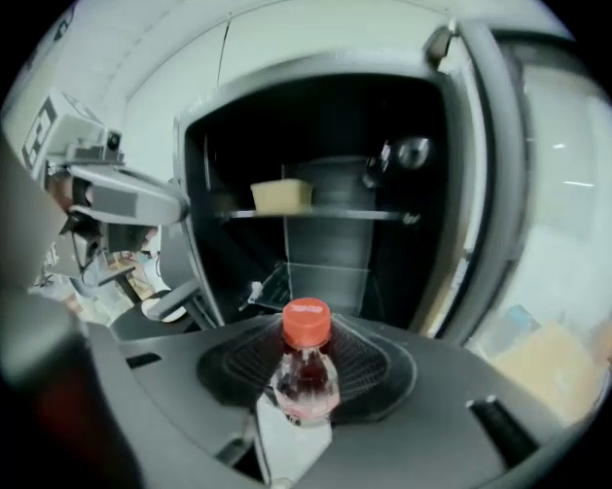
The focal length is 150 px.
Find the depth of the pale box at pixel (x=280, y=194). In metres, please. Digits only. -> 0.280
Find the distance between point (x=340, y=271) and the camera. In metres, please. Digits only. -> 0.516
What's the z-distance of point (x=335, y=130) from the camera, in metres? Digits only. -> 0.265
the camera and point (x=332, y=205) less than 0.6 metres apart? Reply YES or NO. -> YES.
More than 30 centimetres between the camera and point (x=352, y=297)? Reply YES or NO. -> YES.
